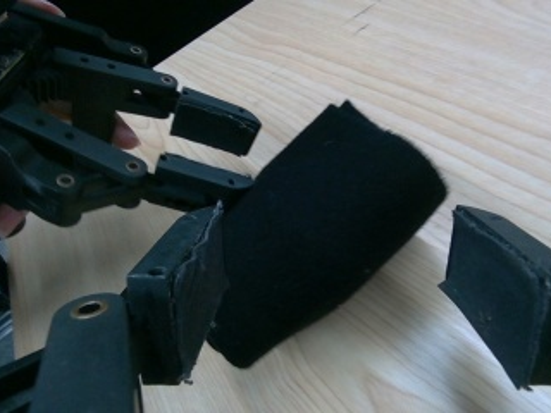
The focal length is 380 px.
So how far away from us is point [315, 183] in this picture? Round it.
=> I'd say 13 centimetres.
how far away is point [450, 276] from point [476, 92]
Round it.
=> My estimate is 14 centimetres.
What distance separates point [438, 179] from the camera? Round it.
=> 12 centimetres, roughly.
